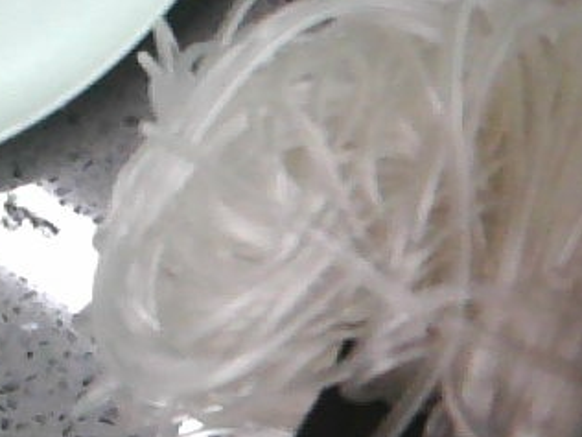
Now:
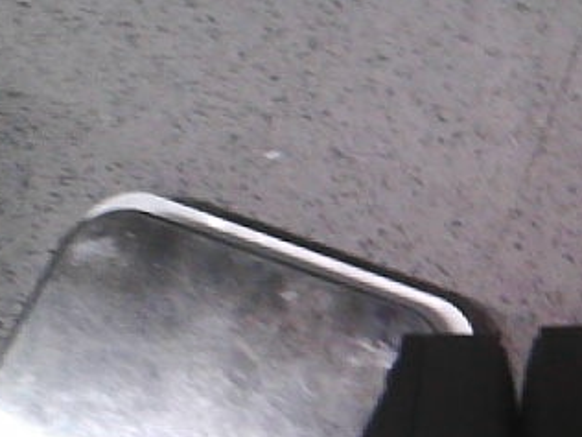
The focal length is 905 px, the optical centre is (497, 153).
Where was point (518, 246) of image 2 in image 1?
out of view
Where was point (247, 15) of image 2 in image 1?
out of view
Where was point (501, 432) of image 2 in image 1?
on the gripper
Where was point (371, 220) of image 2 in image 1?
out of view
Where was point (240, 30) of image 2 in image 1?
out of view
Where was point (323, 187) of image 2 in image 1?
out of view
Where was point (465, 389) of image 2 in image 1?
on the gripper
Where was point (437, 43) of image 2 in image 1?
out of view
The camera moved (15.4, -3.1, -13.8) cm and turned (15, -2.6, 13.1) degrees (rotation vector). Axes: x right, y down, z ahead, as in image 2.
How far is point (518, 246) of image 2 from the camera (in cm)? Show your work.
In image 1: out of view, so can't triangulate
Estimated depth ≈ 33.6 cm
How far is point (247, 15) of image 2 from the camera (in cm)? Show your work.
In image 1: out of view, so can't triangulate
Estimated depth ≈ 37.0 cm
